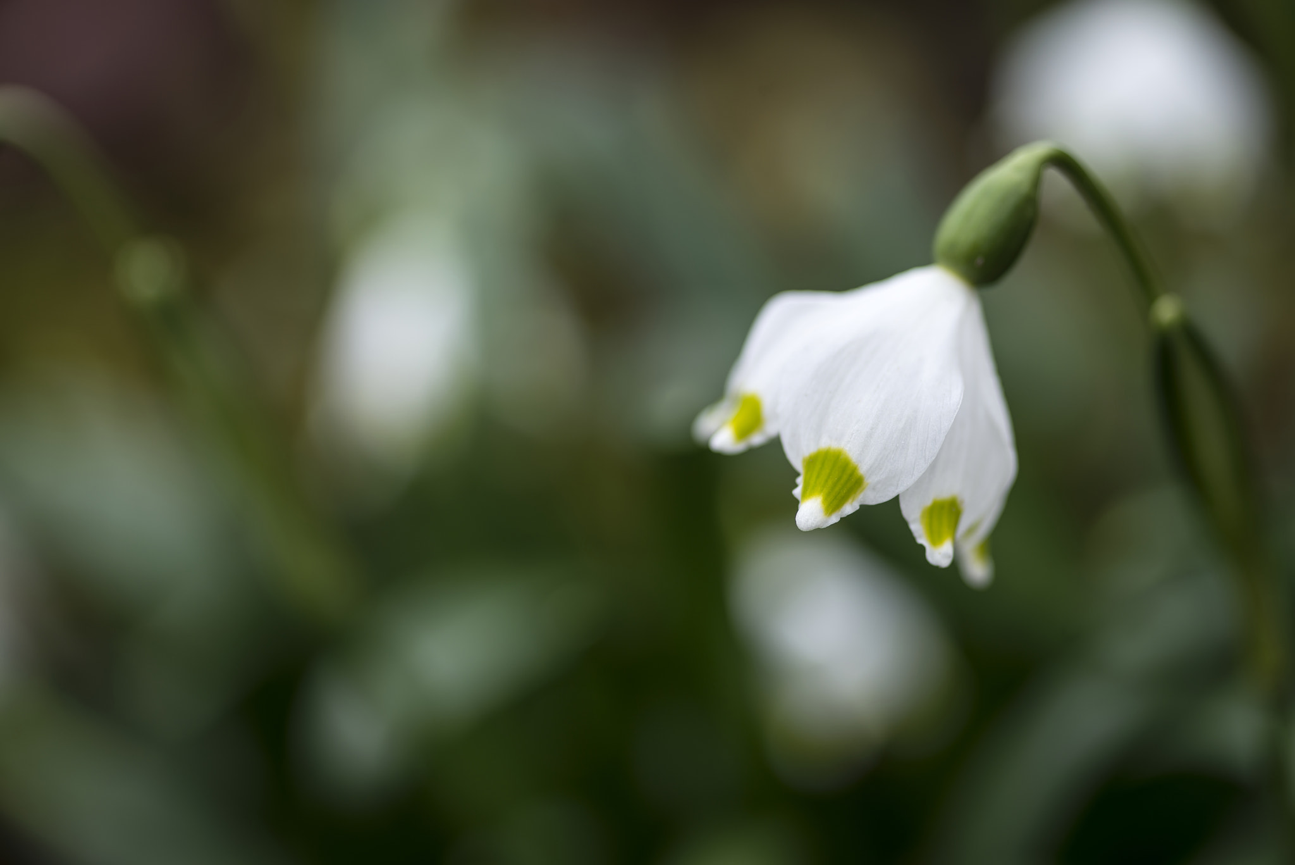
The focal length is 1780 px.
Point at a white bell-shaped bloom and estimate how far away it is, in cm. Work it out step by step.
Position in the image: (881, 407)
Opposite edges: (754, 324), (1005, 490)
Apparent size = √((1005 - 754)² + (490 - 324)²) = 301 px
Real size ≈ 1.9 cm
Depth = focal length × real size / apparent size = 1780 × 1.9 / 301 = 11.2 cm
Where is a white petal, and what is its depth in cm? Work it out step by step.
Position in the image: (966, 464)
Opposite edges: (946, 566), (977, 298)
Apparent size = √((977 - 946)² + (566 - 298)²) = 270 px
Real size ≈ 1.7 cm
Depth = focal length × real size / apparent size = 1780 × 1.7 / 270 = 11.2 cm
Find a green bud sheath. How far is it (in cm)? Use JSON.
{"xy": [993, 216], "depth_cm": 11.2}
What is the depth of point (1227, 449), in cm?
12.2
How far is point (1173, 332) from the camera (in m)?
0.117
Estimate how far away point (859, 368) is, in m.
0.111
